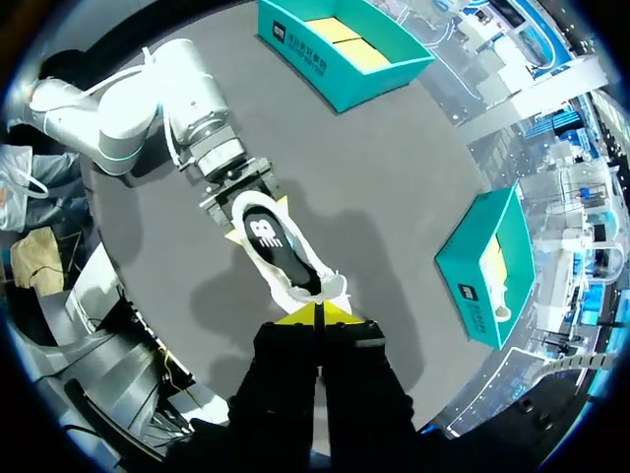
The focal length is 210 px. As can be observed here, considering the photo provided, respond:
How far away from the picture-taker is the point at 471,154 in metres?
0.52

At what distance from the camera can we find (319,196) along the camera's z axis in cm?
39.9

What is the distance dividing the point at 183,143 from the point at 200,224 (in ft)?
0.50

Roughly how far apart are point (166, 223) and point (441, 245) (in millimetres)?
620

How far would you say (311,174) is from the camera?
0.40 meters

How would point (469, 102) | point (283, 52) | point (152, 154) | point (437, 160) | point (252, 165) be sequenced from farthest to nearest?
point (469, 102)
point (437, 160)
point (283, 52)
point (152, 154)
point (252, 165)

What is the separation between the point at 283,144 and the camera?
389mm

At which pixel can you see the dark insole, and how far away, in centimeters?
(271, 237), 33.4 centimeters

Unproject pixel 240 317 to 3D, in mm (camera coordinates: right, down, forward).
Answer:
(-149, 171, 350)

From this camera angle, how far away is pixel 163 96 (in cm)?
19.5

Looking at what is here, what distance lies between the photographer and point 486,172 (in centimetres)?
53.5

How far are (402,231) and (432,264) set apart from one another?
0.13 meters

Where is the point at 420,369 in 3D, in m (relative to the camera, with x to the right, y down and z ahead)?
(0.284, 0.397, 0.435)

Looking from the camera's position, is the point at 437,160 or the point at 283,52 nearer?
the point at 283,52

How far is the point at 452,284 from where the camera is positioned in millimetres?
437

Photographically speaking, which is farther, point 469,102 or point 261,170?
point 469,102

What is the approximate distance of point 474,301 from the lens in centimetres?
38.0

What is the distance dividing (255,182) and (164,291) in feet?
0.94
